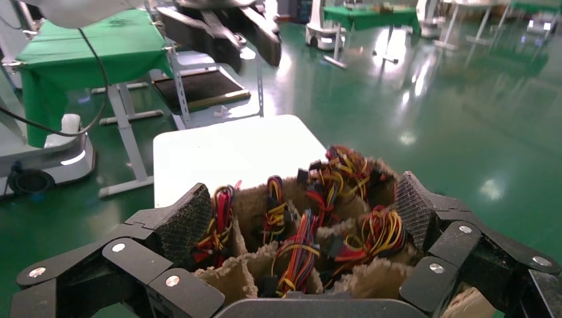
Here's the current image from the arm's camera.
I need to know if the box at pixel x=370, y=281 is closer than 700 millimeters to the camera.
yes
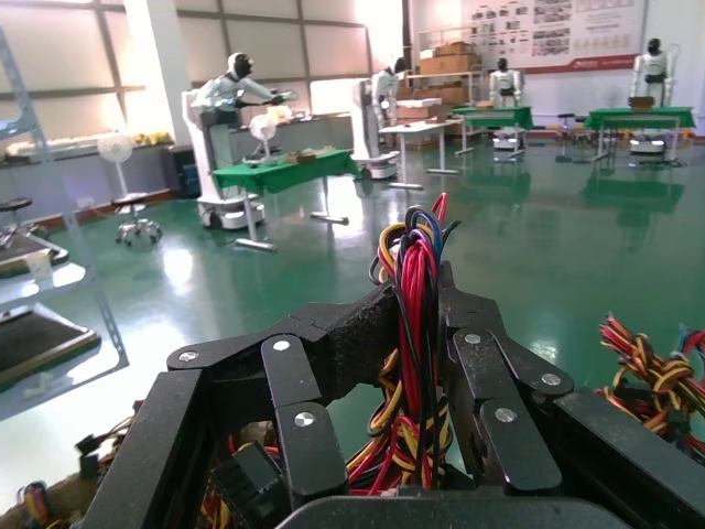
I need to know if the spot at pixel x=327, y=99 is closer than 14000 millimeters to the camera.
yes
